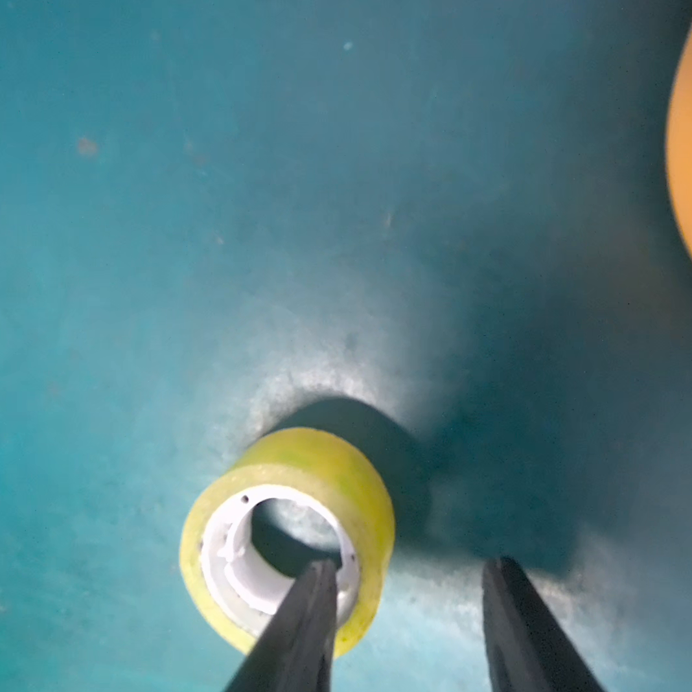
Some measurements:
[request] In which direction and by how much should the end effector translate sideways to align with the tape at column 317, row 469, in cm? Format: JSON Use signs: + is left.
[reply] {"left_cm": 1.7}
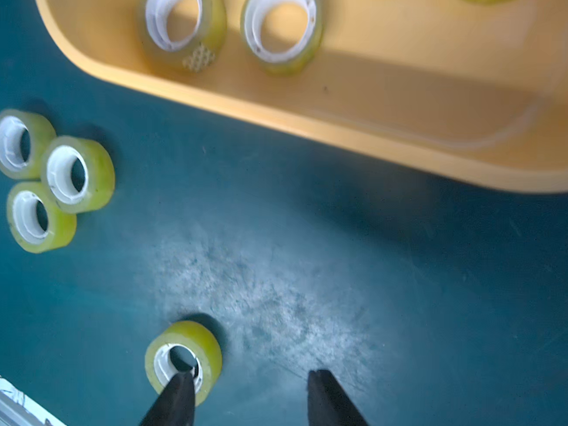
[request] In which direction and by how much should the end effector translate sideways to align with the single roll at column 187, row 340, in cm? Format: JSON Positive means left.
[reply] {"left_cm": 3.6}
